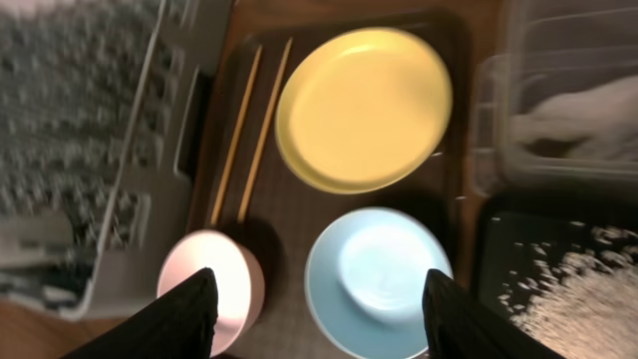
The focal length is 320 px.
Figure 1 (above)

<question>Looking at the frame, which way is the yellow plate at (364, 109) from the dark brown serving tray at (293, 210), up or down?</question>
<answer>up</answer>
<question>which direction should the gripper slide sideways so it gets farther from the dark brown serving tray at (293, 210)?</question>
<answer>right</answer>
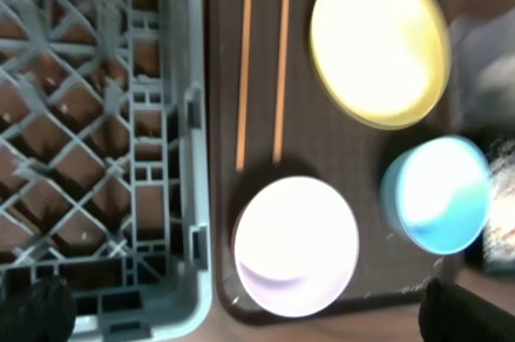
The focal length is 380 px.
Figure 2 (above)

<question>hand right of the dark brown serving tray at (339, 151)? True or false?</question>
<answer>false</answer>
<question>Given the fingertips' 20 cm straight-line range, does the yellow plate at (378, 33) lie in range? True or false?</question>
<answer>false</answer>
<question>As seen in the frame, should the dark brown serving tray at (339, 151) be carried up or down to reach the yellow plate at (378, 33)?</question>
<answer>up</answer>
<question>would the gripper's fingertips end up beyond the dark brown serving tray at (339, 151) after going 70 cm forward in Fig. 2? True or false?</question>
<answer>true</answer>
